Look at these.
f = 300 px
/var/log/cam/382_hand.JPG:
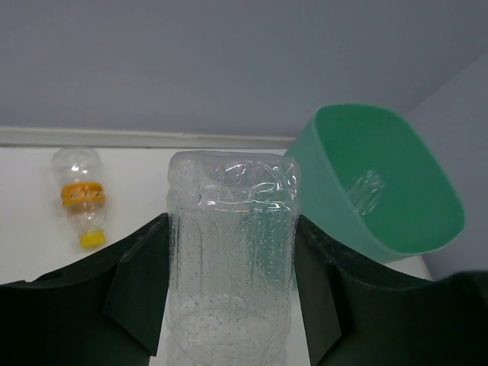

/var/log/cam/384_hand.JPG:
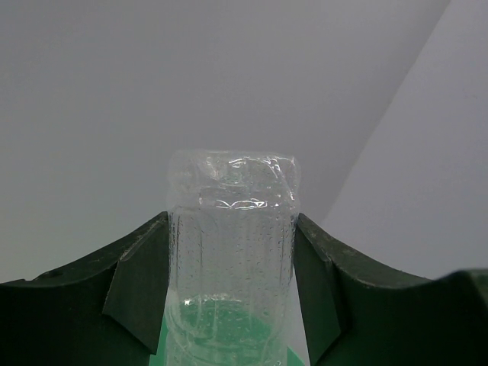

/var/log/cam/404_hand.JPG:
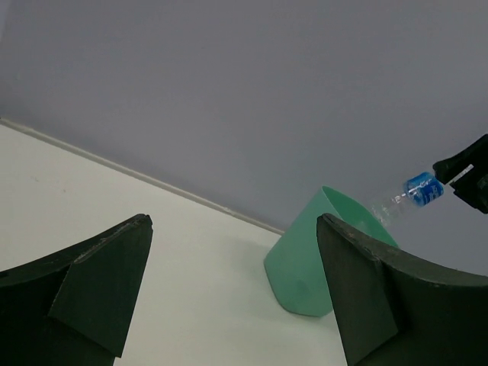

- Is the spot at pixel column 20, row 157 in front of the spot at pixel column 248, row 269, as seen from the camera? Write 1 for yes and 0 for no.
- 1
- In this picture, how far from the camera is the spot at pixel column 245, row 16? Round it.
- About 63 cm.
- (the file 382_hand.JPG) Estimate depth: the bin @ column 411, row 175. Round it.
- About 46 cm.
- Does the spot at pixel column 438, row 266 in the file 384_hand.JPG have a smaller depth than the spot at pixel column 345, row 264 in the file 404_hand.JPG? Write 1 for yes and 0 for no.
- 0
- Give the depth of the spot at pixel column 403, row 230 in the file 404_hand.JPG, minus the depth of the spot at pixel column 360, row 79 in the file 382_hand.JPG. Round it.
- 43 cm.
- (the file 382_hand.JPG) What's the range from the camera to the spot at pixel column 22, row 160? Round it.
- About 47 cm.
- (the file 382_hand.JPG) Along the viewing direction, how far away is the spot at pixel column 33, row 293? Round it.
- About 5 cm.
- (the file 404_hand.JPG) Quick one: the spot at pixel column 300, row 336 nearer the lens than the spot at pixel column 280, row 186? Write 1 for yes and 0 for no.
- 1
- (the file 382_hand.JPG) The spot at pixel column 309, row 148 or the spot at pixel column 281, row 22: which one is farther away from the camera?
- The spot at pixel column 281, row 22.
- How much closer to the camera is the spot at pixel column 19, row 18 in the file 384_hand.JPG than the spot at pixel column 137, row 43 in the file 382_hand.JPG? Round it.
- 17 cm.
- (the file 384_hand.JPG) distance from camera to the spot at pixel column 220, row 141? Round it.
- About 41 cm.
